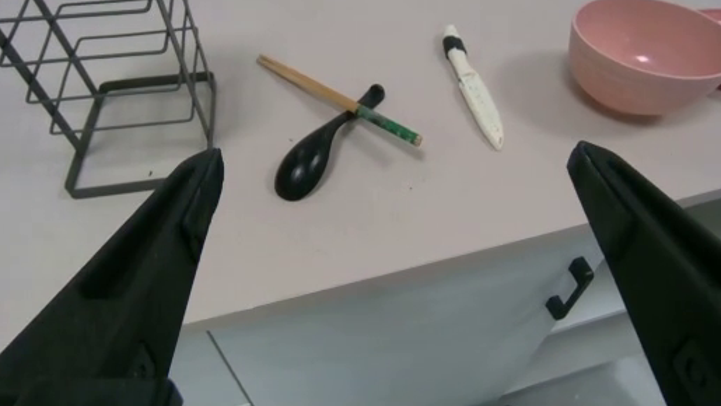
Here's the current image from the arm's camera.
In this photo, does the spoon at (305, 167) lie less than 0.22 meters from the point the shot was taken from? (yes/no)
No
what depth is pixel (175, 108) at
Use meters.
The camera is 0.447 meters from pixel (175, 108).
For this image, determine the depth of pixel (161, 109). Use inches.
I'd estimate 17.5 inches.
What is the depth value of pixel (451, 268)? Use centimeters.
It's 33.9 centimeters away.
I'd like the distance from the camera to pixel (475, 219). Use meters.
Estimated at 0.357 meters.
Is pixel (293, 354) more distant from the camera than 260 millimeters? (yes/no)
Yes
